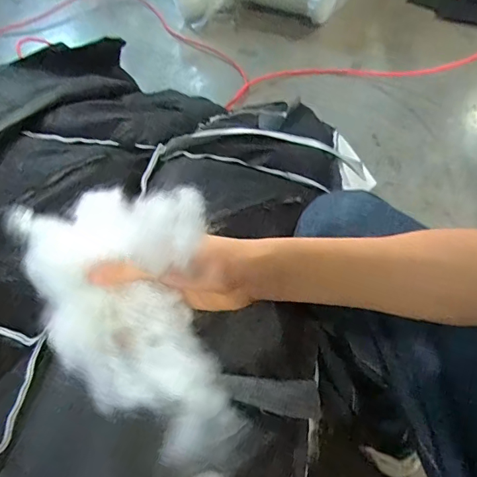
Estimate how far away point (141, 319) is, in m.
0.245
